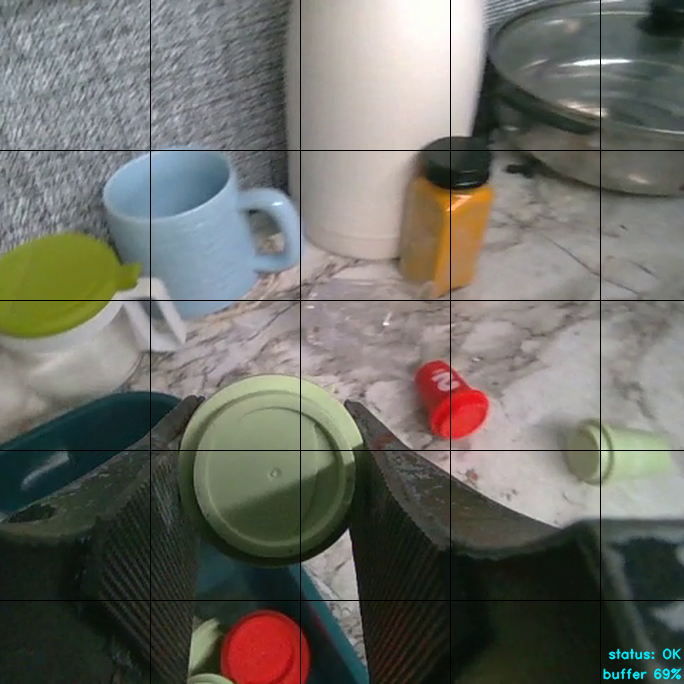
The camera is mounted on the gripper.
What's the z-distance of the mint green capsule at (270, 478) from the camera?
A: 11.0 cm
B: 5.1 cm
A
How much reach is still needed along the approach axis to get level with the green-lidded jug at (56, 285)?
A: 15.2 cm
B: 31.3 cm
A
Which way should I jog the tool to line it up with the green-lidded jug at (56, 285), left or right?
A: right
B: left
B
